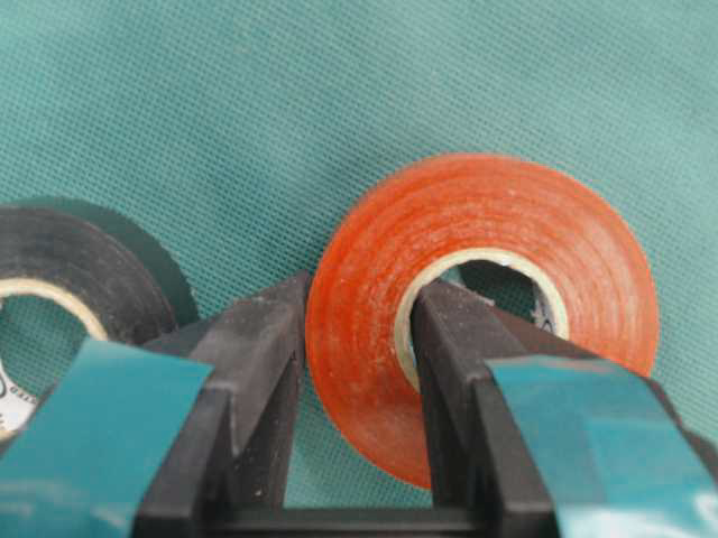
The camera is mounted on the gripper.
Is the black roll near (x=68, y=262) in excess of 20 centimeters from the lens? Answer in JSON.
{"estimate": false}
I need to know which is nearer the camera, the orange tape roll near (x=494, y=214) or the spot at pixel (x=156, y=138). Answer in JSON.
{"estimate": "orange tape roll near (x=494, y=214)"}
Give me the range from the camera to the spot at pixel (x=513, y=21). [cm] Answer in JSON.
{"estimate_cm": 15.1}
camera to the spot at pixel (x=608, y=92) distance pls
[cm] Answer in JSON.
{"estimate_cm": 15.5}
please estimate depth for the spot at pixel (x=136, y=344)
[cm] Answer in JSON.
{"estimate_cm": 15.2}
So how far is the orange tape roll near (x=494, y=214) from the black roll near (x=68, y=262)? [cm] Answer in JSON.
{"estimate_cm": 8.6}
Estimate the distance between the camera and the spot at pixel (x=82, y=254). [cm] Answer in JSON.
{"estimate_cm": 14.5}
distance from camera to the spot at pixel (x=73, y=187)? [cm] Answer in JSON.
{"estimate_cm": 15.8}
